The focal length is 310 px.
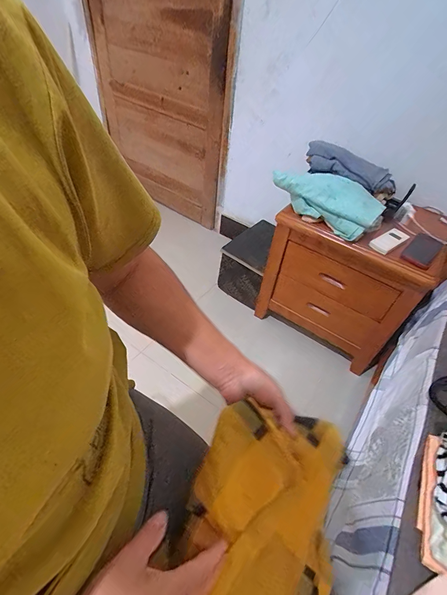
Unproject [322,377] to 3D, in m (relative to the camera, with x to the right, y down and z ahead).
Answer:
(0.393, 0.320, 1.215)

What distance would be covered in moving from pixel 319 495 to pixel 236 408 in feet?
0.477

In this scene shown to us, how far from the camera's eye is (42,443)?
16.8 centimetres

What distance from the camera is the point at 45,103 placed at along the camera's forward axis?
165mm

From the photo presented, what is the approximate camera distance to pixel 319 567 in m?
0.370

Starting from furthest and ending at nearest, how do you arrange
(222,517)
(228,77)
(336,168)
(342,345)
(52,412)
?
(228,77) > (342,345) > (336,168) > (222,517) > (52,412)

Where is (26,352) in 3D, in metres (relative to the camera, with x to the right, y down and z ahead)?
(-0.101, 0.028, 0.157)

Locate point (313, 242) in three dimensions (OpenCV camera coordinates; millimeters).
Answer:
(281, -172, 956)

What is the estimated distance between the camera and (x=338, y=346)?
3.729 feet

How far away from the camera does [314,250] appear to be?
972 mm

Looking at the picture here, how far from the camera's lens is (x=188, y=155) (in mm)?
1567

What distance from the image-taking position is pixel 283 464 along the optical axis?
35.5 cm

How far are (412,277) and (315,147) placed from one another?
20.59 inches

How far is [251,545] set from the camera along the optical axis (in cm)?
34.9

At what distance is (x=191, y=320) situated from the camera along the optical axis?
0.396 metres

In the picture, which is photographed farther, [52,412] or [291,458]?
[291,458]

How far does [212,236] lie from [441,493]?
1454 mm

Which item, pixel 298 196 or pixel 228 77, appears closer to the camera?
pixel 298 196

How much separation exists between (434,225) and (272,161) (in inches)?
27.32

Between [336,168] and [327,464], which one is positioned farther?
[336,168]

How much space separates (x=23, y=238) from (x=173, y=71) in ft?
5.125

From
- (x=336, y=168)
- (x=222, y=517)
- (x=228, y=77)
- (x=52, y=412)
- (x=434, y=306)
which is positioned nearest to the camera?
(x=52, y=412)

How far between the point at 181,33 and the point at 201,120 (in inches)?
12.55
